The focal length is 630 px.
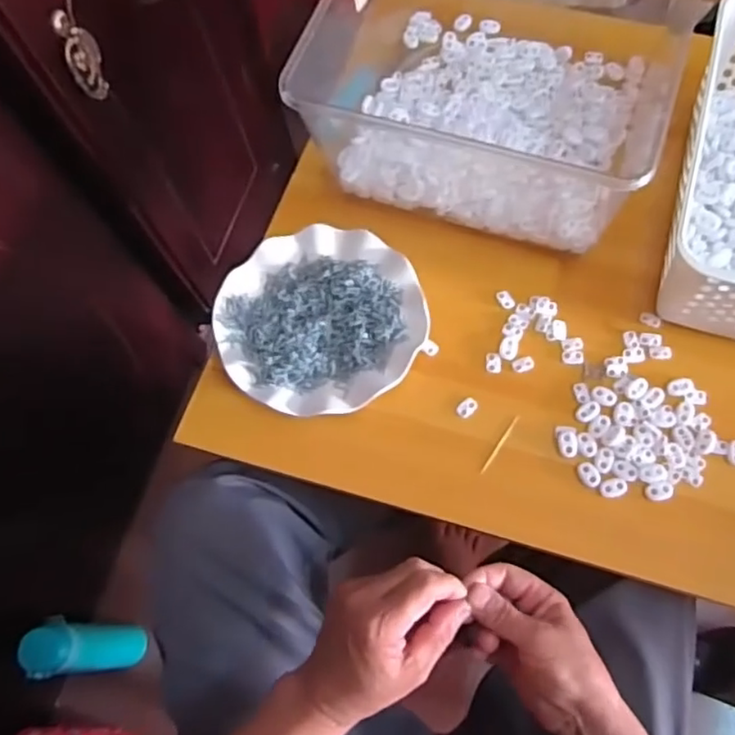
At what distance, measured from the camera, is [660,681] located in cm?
49.1

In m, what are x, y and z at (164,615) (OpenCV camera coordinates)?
(-0.171, 0.212, 0.548)

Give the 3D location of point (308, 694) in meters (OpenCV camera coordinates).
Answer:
(-0.039, 0.224, 0.426)

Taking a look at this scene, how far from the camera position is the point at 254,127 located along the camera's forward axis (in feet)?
3.46

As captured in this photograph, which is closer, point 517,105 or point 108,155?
point 517,105

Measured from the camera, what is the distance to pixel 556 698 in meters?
0.41

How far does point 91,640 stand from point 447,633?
0.58 metres

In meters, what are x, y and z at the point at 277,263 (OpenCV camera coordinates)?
(-0.082, -0.096, 0.612)

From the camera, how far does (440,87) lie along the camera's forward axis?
2.247 feet

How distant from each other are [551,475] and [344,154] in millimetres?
358

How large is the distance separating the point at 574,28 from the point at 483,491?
0.55 meters

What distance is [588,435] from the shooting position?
1.710 ft

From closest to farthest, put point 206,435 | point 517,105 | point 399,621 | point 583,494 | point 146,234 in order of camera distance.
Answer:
1. point 399,621
2. point 583,494
3. point 206,435
4. point 517,105
5. point 146,234

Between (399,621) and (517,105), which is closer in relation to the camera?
(399,621)

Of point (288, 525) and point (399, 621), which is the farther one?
point (288, 525)

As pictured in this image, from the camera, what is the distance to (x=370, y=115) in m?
0.65

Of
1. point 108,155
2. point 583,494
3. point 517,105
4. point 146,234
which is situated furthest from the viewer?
point 146,234

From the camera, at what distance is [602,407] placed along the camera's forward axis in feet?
1.74

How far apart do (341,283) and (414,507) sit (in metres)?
0.21

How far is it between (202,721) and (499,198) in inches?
20.40

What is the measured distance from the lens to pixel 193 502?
567 mm

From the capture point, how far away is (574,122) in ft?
2.08

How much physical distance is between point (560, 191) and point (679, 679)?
44.7 cm
